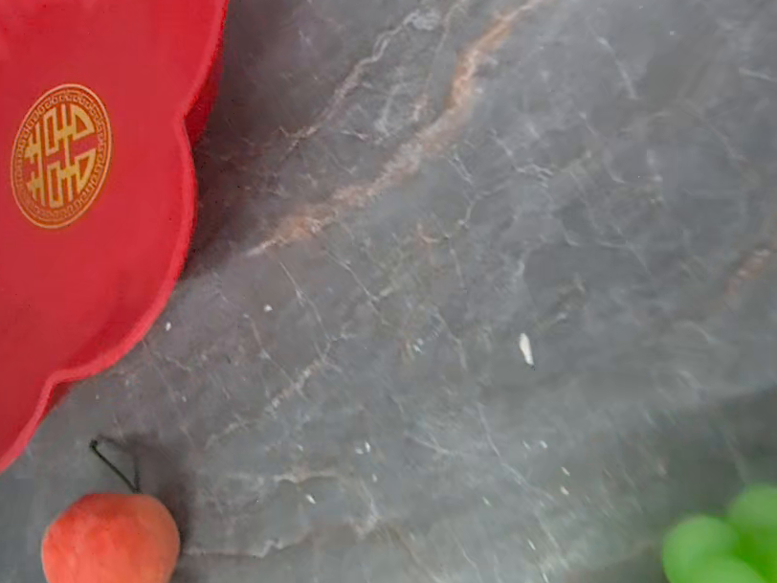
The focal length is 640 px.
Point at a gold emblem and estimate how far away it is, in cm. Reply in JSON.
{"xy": [64, 135], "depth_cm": 28.1}
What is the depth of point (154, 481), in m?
0.250
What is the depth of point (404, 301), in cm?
21.8
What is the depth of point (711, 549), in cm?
14.3
